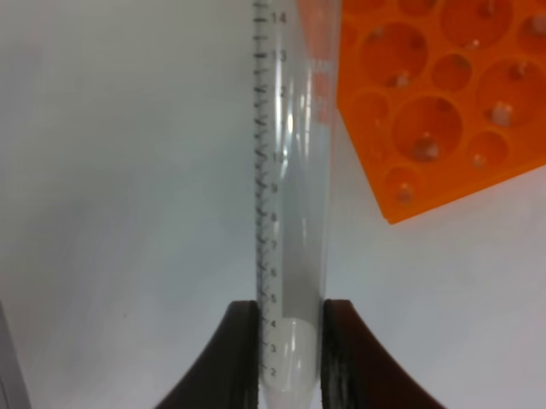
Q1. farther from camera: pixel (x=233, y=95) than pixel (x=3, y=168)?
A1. no

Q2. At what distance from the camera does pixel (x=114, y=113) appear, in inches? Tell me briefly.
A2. 12.7 in or so.

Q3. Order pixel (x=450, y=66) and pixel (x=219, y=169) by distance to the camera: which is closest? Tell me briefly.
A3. That would be pixel (x=450, y=66).

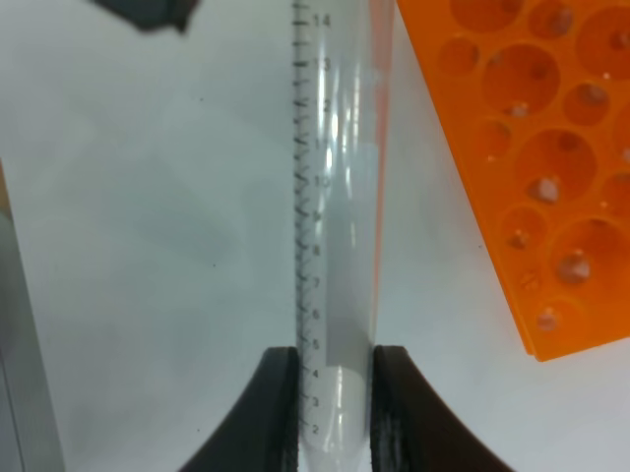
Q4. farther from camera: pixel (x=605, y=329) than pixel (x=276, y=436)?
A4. yes

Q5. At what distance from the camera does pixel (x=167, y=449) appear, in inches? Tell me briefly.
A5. 12.5 in or so.

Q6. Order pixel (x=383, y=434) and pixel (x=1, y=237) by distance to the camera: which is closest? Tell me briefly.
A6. That would be pixel (x=383, y=434).

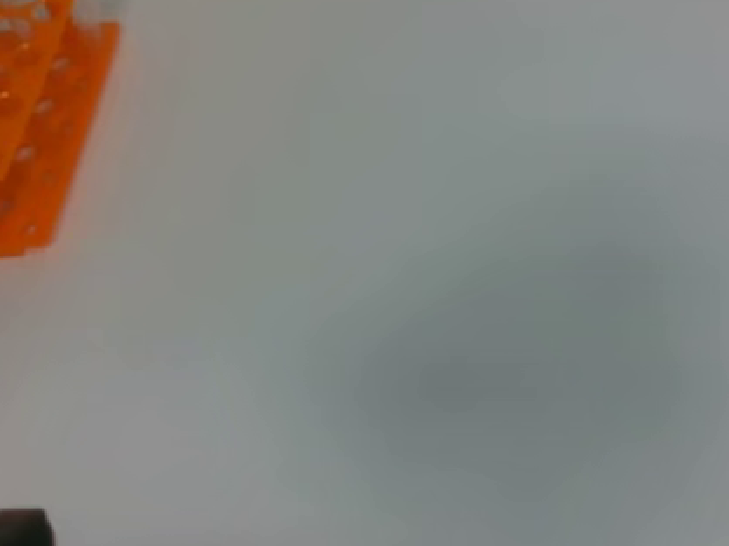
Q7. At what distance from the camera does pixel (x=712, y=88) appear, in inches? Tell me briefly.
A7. 21.4 in or so.

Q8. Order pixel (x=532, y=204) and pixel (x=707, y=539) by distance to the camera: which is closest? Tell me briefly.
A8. That would be pixel (x=707, y=539).

